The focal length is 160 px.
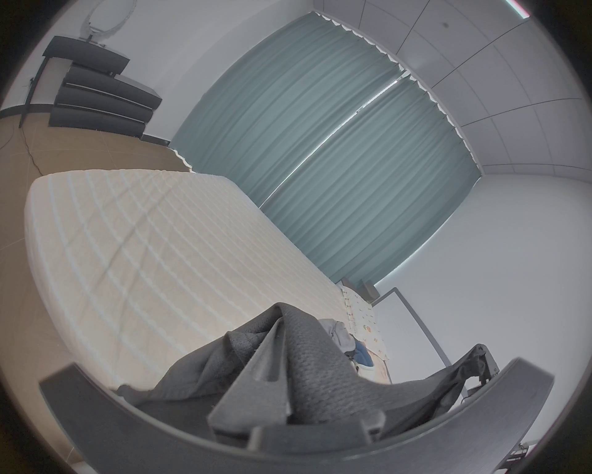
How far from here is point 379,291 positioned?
171.7cm

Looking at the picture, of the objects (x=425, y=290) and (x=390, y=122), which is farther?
(x=390, y=122)

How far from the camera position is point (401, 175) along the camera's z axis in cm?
152.0

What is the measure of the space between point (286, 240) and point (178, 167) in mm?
1619

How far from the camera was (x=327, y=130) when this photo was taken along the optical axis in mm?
1499

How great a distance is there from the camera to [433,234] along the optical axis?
5.315ft

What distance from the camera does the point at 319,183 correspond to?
1.66m

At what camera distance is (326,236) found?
5.908 ft

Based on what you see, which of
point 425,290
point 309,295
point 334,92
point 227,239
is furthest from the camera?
point 334,92

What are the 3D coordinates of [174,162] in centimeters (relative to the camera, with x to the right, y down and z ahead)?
(-152.9, -94.2, 161.2)

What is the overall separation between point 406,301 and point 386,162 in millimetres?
1447

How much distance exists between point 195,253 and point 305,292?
0.69m

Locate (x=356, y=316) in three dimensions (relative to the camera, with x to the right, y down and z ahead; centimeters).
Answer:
(49.1, 64.0, 116.5)

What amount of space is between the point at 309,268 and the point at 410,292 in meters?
1.08

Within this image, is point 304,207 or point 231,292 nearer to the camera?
point 231,292

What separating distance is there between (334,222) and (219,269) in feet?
4.63

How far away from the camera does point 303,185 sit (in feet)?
5.53

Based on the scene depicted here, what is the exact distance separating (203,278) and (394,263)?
2.04 meters

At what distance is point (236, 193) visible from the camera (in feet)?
4.23

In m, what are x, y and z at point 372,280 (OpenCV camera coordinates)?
(0.984, 0.563, 1.891)

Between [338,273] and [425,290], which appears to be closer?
[425,290]

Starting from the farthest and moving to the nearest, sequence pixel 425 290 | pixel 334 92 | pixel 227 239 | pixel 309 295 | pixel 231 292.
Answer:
pixel 334 92 → pixel 425 290 → pixel 309 295 → pixel 227 239 → pixel 231 292

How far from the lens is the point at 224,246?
0.70m
